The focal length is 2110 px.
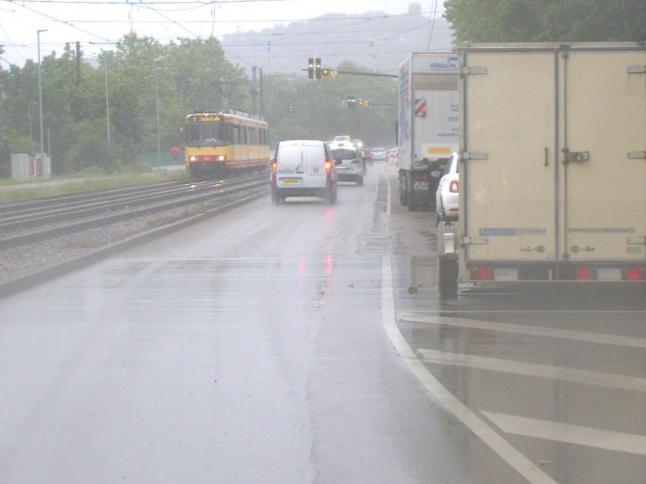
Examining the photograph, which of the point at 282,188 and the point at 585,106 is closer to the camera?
the point at 585,106

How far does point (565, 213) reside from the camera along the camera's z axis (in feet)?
67.5

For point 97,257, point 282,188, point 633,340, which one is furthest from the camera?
point 282,188

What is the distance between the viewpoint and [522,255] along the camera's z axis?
2060cm

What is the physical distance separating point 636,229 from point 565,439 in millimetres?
2133

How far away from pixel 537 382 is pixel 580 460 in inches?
33.4

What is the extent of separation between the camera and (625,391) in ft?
67.2

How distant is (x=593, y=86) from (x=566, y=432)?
333 centimetres

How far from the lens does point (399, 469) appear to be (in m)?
9.76

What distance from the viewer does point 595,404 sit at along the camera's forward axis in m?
20.5

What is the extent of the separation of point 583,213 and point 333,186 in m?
38.5

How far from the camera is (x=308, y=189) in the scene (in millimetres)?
59137

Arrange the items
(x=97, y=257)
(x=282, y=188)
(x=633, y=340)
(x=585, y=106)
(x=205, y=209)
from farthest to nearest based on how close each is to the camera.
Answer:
(x=282, y=188), (x=205, y=209), (x=97, y=257), (x=585, y=106), (x=633, y=340)

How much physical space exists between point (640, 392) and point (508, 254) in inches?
71.6

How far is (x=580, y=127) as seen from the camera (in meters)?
20.4

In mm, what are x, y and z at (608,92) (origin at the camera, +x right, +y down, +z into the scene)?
(2754, -1429, 20396)

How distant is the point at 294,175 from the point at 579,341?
3833 cm

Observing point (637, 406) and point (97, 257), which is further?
point (97, 257)

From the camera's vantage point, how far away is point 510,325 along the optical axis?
20.6 meters

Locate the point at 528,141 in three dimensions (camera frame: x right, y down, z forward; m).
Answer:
(1.99, -0.97, 20.51)

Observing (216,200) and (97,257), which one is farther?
(216,200)

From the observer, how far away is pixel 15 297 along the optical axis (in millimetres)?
20748

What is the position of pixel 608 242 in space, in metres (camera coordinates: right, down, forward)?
(2.76, 0.00, 20.52)
